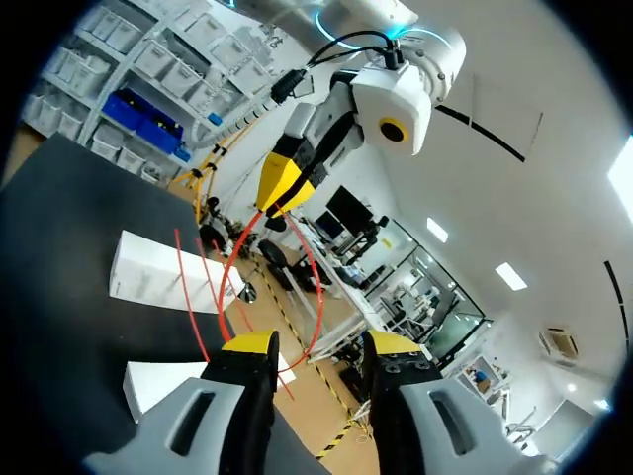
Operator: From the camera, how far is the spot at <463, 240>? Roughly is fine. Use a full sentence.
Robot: From where the picture was taken, the spot at <463, 240> is about 333 cm away.
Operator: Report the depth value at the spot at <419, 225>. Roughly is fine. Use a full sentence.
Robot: From the viewpoint of this photo, the spot at <419, 225> is 501 cm away.
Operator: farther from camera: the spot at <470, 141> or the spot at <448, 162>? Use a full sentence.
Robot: Comparing the spot at <448, 162> and the spot at <470, 141>, the more distant object is the spot at <448, 162>.
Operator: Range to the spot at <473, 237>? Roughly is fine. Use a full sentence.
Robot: From the lens, the spot at <473, 237> is about 290 cm away.
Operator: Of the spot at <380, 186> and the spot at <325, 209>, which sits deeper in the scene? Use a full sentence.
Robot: Between the spot at <380, 186> and the spot at <325, 209>, the object deeper in the scene is the spot at <380, 186>.
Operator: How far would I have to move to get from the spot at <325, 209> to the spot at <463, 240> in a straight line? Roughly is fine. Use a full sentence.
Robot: Taking depth into account, the spot at <325, 209> and the spot at <463, 240> are 276 cm apart.
